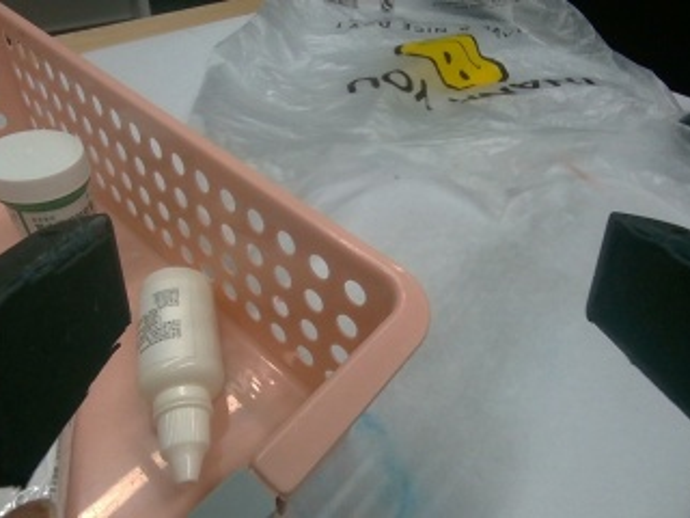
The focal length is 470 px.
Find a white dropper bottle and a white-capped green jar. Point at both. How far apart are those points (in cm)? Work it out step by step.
White dropper bottle: pixel (180, 374), depth ≈ 15.8 cm
White-capped green jar: pixel (33, 167), depth ≈ 19.0 cm
Difference in the image plane ≈ 10.4 cm
Depth difference = 19.0 - 15.8 = 3.2 cm
Distance = √(difference in the image plane² + depth difference²) = √(10.4² + 3.2²) = 10.9 cm
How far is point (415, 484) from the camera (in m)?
0.168
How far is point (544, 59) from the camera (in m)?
0.486
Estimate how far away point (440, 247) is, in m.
0.262
